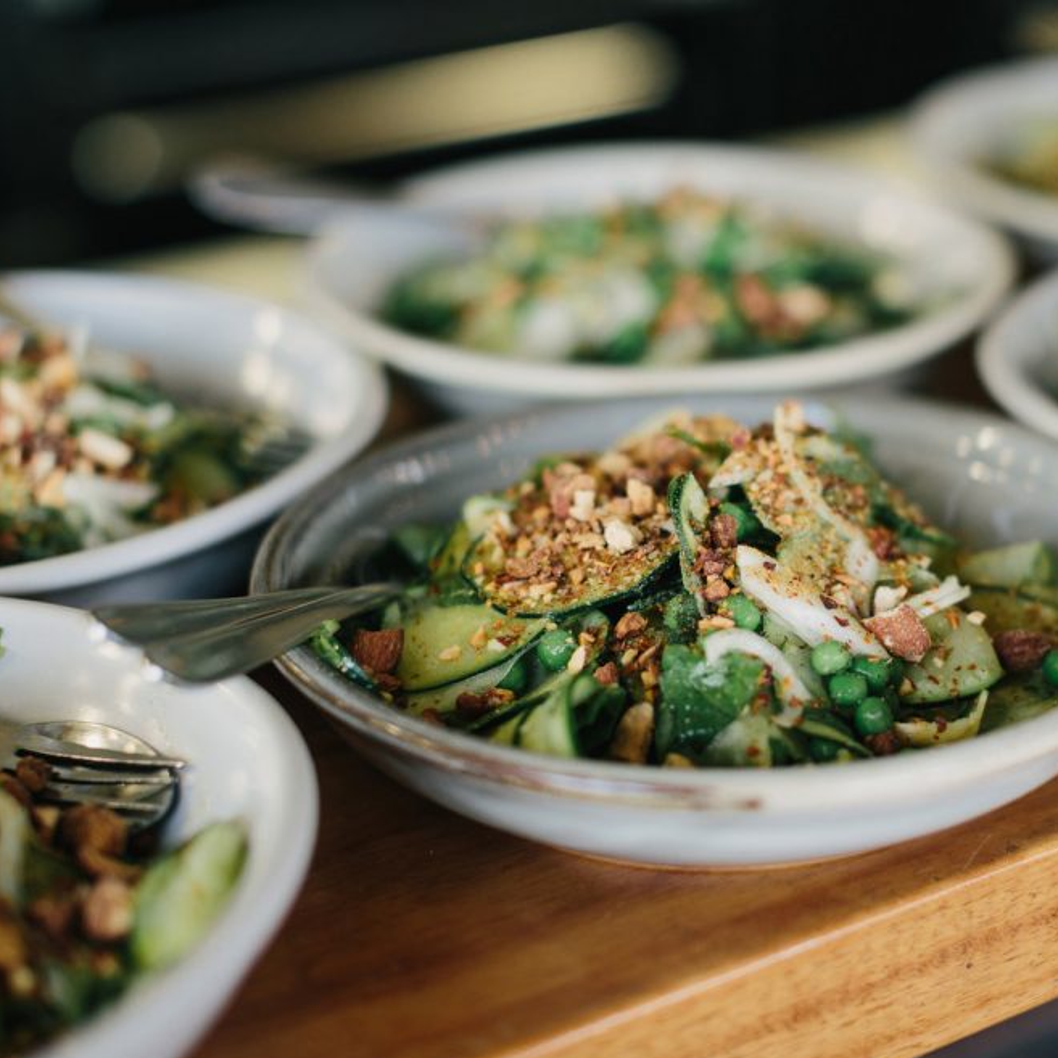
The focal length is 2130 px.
<question>Distance of the white onion slice near x=799, y=604 from the lens?</question>
<answer>I'd say 48.6 centimeters.</answer>
<question>Distance of the sliced cucumber near x=585, y=593 from the lens?</question>
<answer>It's 49.8 centimeters away.</answer>
<question>Give me the range from the camera to the point at x=1012, y=941.</question>
<answer>48.7 centimeters or so.</answer>
<question>Of the point at x=81, y=883 and the point at x=596, y=330, which sits deeper in the scene?</question>
<answer>That would be the point at x=596, y=330.</answer>
<question>Give me the range from the camera to the point at x=73, y=941.</question>
<answer>I'd say 42.2 centimeters.</answer>
<question>Tell me the distance between the sliced cucumber near x=585, y=593 and the white onion slice near x=799, y=604.</question>
<answer>Close to 5.1 centimeters.</answer>
<question>Measure the straight-line distance from the point at x=1012, y=941 to the point at x=73, y=941.</question>
<answer>They're about 20.6 centimeters apart.</answer>
